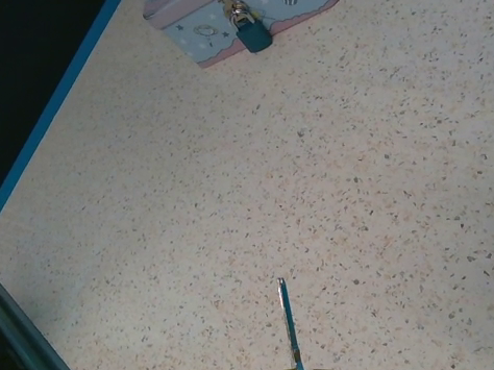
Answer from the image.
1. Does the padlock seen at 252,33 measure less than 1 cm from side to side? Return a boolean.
False
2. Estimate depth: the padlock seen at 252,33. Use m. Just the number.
0.38
